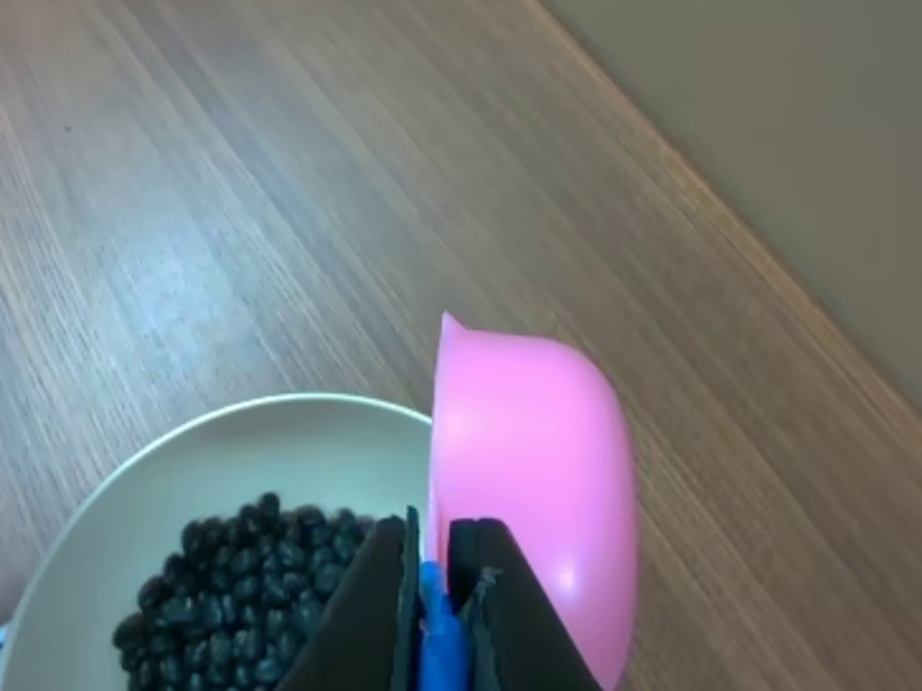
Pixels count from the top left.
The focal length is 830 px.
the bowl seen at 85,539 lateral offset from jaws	Left by 11 centimetres
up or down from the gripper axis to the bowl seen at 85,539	Down
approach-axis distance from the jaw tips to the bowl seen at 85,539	11 centimetres
